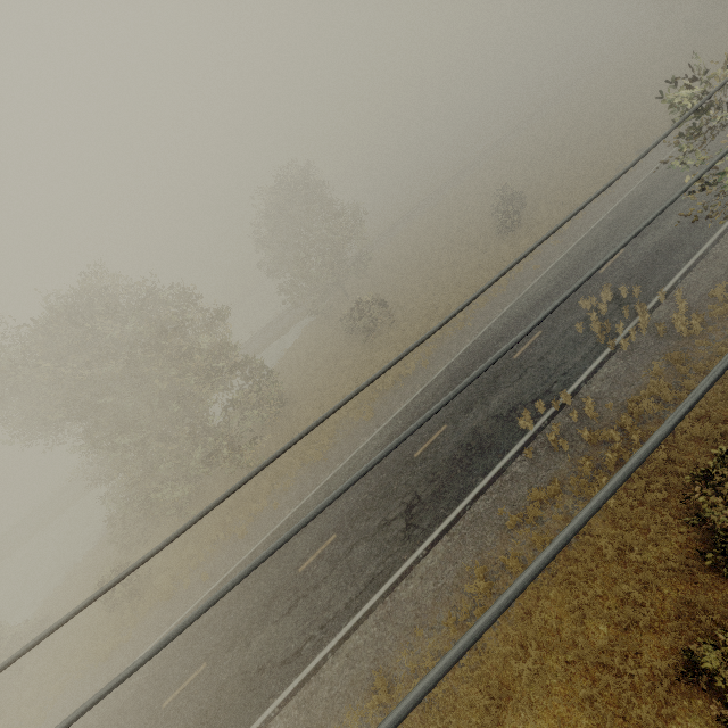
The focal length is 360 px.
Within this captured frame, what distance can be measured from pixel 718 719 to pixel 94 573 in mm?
33289

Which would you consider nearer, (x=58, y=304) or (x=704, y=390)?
(x=704, y=390)

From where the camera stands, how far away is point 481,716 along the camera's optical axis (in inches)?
399

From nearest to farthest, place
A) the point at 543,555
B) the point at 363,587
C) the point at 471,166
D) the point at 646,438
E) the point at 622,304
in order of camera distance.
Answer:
the point at 543,555
the point at 646,438
the point at 363,587
the point at 622,304
the point at 471,166

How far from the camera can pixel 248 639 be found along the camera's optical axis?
15281 mm

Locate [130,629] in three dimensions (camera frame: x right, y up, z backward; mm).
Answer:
(-12864, -14617, -20031)

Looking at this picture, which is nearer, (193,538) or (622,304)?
(622,304)

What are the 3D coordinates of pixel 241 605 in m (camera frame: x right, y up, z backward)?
(-5.64, -11.15, -16.80)

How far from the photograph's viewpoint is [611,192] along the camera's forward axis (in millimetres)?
26984

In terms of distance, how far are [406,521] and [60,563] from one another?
33723 mm

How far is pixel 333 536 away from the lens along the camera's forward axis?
16.9 m

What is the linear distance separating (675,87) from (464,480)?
14167 millimetres

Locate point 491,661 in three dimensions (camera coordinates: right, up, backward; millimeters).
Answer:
(3727, -8663, -10602)

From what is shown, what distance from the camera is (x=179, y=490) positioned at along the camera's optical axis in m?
22.7

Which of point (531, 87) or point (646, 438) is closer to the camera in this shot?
point (646, 438)

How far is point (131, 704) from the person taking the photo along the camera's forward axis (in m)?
16.0

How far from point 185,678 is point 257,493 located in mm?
9092

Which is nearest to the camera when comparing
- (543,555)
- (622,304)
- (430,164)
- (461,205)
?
(543,555)

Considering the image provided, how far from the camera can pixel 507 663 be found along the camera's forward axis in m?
10.6
